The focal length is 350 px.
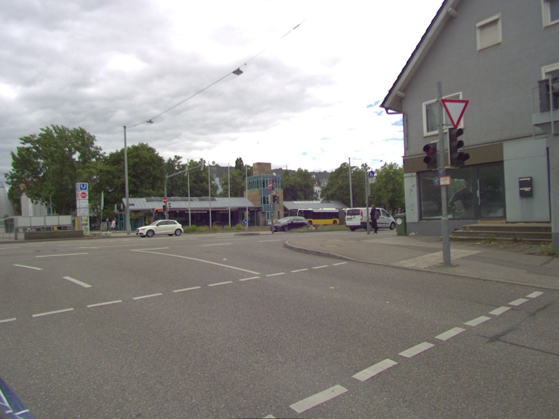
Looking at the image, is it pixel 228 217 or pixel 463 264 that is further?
pixel 228 217

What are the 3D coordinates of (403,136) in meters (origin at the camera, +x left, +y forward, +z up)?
(-5.74, 16.40, 3.31)

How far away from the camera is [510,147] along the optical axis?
13.1 m

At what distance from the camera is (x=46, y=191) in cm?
6300

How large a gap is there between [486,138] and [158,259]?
41.8 feet

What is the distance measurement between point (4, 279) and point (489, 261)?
1049 cm

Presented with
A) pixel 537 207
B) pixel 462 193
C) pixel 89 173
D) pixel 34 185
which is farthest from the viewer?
pixel 34 185

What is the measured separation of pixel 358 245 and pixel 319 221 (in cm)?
5042

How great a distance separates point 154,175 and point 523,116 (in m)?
68.2

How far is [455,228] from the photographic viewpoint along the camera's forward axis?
523 inches

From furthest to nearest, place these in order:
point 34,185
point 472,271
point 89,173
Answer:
1. point 34,185
2. point 89,173
3. point 472,271

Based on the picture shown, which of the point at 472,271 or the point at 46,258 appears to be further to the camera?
the point at 46,258

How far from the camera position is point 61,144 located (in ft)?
211

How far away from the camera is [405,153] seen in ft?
53.5

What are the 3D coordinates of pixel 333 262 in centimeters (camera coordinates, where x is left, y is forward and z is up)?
(-134, 871, -129)

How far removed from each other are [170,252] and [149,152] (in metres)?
61.6

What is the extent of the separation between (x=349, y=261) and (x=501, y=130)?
356 inches

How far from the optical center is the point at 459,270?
738 centimetres

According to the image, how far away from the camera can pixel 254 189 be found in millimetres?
60986

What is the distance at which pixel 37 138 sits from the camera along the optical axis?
7249cm

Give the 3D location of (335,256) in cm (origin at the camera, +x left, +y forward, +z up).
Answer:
(-154, 960, -127)

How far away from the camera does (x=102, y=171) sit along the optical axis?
2724 inches

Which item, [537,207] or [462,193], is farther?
[462,193]
